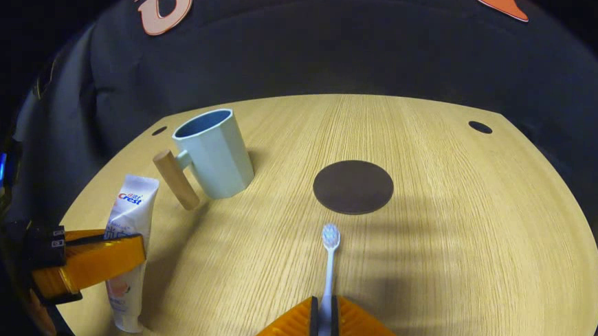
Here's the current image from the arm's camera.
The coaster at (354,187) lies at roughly 0.24m from the camera.
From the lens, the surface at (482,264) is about 0.13m away.
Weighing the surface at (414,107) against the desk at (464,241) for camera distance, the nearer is the desk at (464,241).
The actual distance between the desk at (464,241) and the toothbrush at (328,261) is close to 0.13m.
